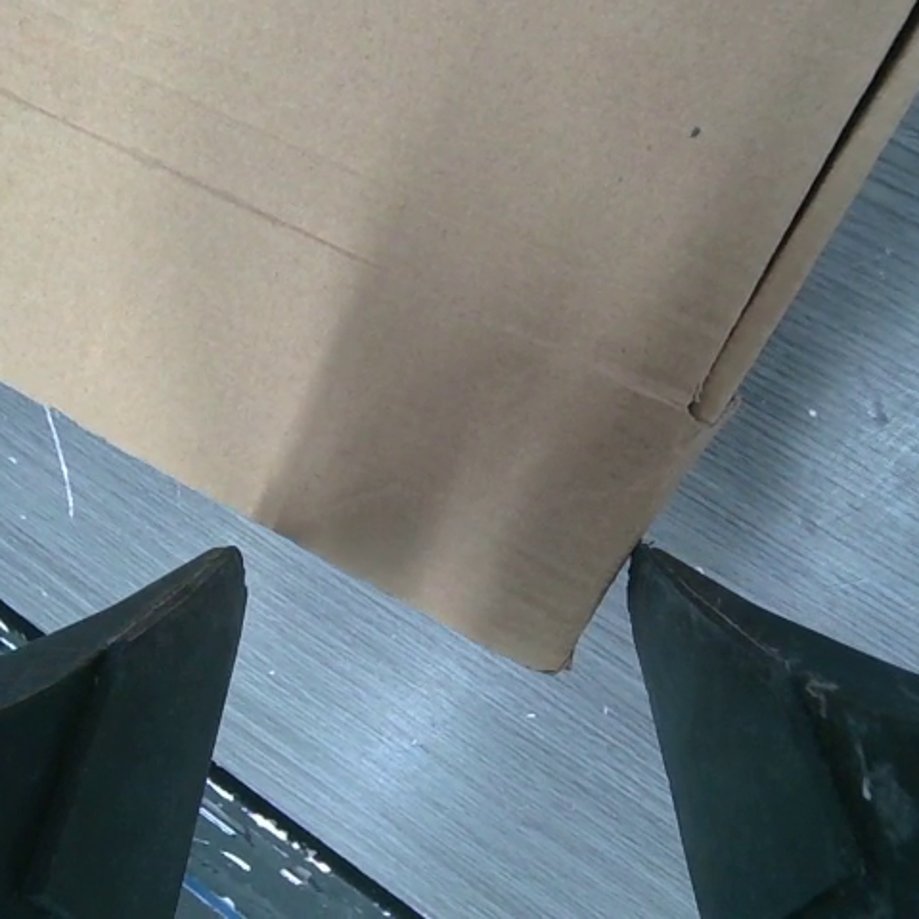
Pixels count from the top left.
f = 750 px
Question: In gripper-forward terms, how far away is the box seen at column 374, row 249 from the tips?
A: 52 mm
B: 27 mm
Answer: B

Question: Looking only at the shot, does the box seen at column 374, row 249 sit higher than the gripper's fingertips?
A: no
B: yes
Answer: B

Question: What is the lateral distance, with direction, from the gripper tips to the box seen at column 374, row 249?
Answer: Left by 9 mm

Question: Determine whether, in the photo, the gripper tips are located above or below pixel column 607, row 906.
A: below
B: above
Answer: B

